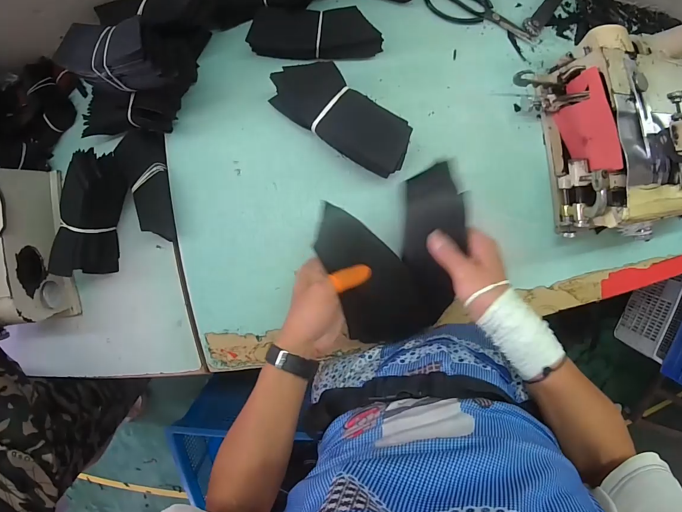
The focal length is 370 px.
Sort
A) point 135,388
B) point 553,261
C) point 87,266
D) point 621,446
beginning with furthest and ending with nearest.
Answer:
1. point 135,388
2. point 553,261
3. point 87,266
4. point 621,446

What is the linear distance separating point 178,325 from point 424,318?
343 mm

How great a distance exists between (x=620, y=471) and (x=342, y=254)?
0.359 metres

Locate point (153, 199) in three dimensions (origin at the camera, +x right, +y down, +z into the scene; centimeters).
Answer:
(-25.1, -7.4, 43.7)

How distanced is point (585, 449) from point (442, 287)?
0.251m

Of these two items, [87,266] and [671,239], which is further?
[671,239]

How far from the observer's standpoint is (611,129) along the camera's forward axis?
31.6 cm

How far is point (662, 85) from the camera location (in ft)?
0.971

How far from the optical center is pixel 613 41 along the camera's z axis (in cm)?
29.3

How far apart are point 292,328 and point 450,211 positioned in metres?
0.207

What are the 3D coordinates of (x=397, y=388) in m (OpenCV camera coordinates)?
(0.053, 0.128, 0.334)

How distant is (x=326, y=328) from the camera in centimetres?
38.5

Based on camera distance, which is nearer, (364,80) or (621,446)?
(621,446)

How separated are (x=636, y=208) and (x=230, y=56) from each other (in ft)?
1.796

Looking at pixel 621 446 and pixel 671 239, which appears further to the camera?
pixel 671 239

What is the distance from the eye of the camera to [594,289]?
1.562 ft

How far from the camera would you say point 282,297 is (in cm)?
47.1

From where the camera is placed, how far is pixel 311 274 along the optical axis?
38.9 cm

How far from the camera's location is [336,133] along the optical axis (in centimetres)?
39.5

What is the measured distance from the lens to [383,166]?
0.393 m

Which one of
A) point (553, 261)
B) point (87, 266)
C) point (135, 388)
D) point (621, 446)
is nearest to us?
point (621, 446)

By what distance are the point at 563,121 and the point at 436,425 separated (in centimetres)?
42.0

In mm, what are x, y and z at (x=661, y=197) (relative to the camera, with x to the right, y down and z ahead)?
(393, -73, 317)
